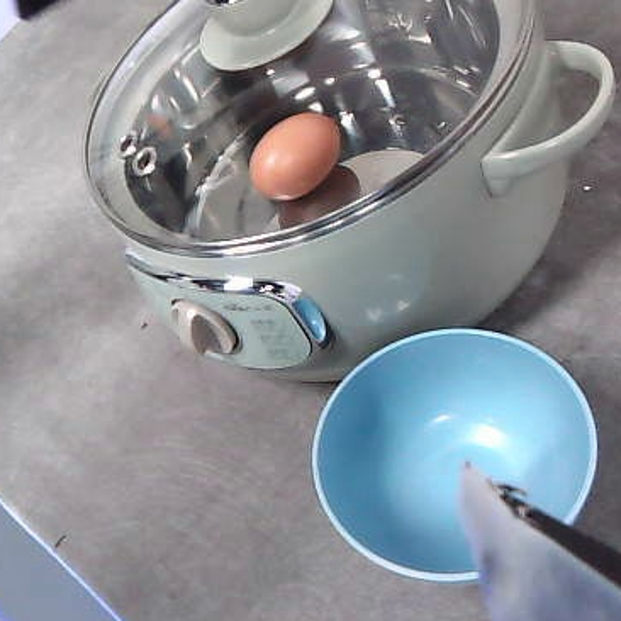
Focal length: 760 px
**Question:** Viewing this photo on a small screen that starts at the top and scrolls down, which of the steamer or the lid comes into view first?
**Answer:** the lid

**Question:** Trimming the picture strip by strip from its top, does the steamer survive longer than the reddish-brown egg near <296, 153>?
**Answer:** yes

